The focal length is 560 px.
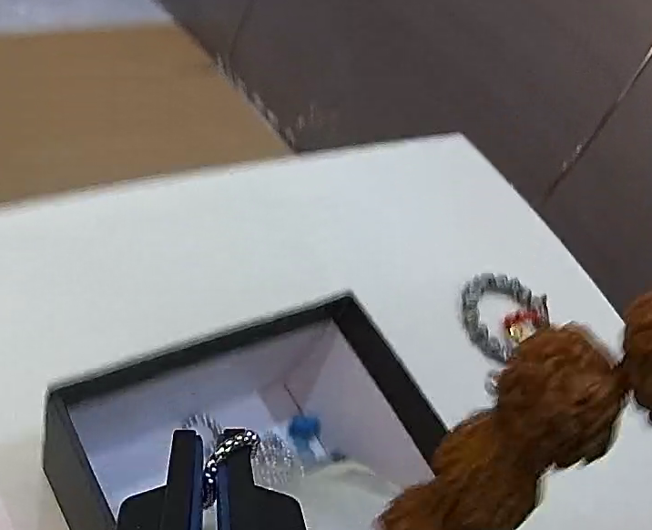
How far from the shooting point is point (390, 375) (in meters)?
0.18

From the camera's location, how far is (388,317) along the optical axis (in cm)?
27.2

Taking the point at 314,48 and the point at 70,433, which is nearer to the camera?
the point at 70,433

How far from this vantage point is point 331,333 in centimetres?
18.9

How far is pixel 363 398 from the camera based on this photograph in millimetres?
188

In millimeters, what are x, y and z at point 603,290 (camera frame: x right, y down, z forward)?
(387, 28, 709)

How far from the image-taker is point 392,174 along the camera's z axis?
1.164 feet

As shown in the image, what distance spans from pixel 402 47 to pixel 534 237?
0.59 metres

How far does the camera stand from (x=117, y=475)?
0.537 feet

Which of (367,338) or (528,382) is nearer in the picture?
(528,382)

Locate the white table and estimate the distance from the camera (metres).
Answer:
(37, 261), 0.206 metres

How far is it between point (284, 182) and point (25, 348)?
0.553ft

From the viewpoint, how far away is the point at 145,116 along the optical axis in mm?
1014

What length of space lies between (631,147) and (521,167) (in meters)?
0.17

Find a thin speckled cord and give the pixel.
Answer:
(249, 440)

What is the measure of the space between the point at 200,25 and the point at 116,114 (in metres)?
0.41

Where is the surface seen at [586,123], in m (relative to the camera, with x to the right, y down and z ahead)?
(0.356, -0.188, 0.678)

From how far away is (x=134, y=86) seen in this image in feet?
3.50

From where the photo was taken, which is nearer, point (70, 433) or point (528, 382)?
point (528, 382)
